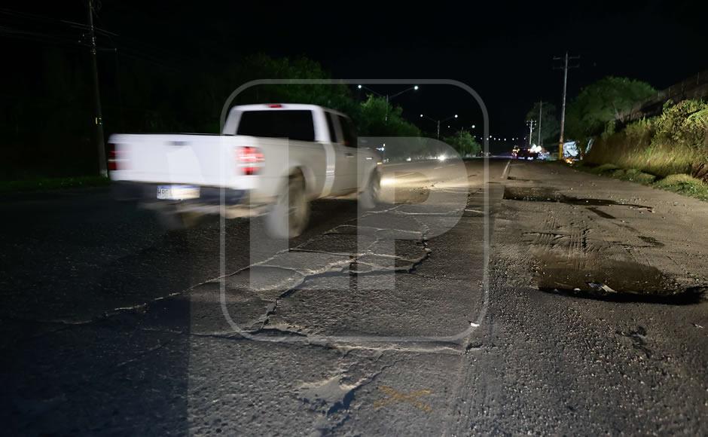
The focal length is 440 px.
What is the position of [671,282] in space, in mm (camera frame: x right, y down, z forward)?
(3352, 680, 4621)

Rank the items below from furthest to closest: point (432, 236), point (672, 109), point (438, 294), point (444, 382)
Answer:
1. point (672, 109)
2. point (432, 236)
3. point (438, 294)
4. point (444, 382)

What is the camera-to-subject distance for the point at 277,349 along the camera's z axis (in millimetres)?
3041

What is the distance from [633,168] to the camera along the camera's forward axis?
69.7ft

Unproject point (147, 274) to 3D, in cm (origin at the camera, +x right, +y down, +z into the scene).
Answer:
(-219, 60, 464)

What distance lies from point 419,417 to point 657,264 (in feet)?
14.8

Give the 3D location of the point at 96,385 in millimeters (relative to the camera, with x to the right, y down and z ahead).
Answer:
(-1510, 977, 2562)

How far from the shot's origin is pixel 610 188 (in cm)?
1516

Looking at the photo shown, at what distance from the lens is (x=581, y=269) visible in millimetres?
5109

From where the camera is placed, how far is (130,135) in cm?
614

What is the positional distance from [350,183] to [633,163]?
19.5m

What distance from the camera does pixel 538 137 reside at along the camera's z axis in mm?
76875

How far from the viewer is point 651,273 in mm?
4945

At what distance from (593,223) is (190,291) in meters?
7.29

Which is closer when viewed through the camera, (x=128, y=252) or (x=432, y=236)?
(x=128, y=252)

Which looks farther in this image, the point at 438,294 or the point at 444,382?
the point at 438,294

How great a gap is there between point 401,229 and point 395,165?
2753 centimetres

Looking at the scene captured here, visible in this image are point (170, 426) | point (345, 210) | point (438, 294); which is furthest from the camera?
point (345, 210)

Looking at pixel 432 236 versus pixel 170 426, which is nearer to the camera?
pixel 170 426

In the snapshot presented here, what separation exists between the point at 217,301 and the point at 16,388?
5.14ft

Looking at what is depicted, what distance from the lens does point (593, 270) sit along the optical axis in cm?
507

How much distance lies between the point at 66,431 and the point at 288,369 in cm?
119

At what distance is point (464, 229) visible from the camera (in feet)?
24.6
